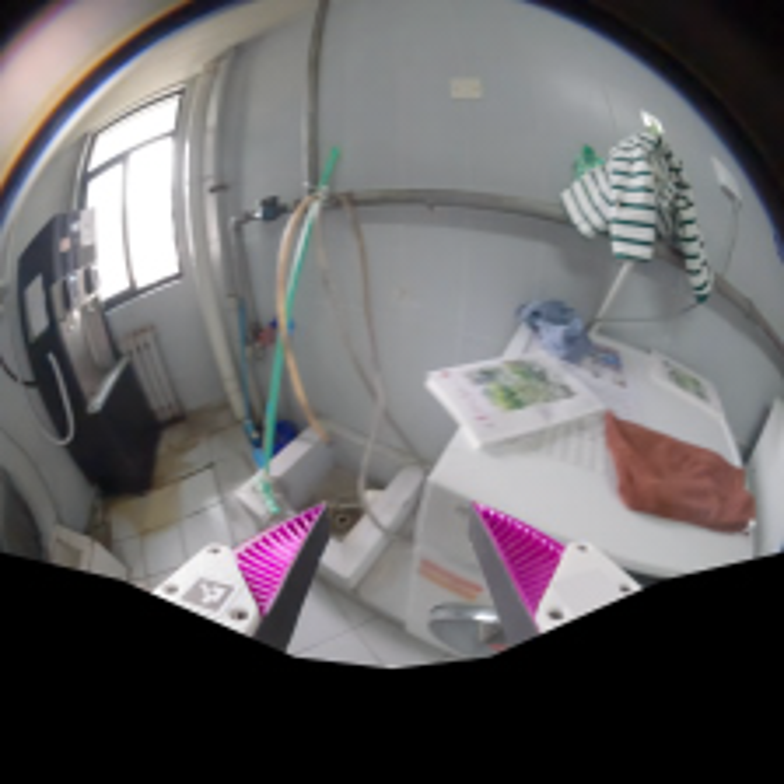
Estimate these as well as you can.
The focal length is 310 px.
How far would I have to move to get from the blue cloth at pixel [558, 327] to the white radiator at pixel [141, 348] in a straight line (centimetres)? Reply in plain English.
Roughly 219.3 cm.
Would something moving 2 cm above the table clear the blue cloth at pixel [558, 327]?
no
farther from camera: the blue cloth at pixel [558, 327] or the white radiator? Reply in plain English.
Looks like the white radiator.
